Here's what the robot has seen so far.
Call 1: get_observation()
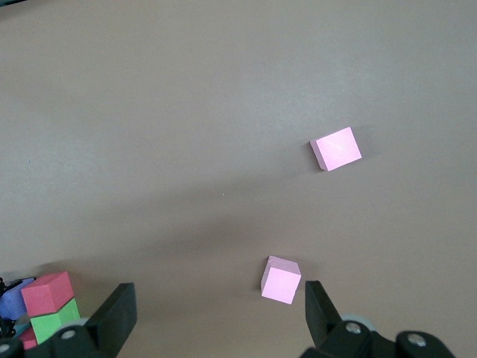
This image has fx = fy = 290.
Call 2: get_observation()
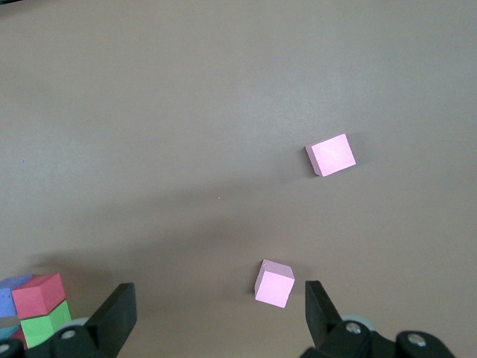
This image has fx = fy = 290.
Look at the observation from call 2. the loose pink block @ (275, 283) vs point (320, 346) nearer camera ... point (320, 346)
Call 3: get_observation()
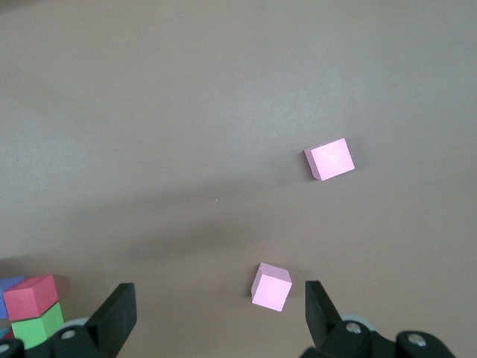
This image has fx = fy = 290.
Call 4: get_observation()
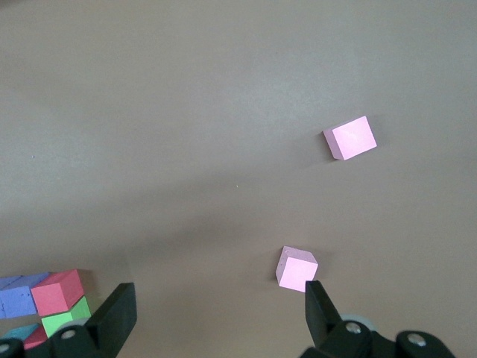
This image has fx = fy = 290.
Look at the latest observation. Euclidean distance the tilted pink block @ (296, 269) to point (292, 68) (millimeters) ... 381
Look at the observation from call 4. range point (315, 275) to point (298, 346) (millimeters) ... 170
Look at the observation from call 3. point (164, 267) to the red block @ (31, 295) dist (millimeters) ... 254
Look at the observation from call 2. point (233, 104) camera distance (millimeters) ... 566
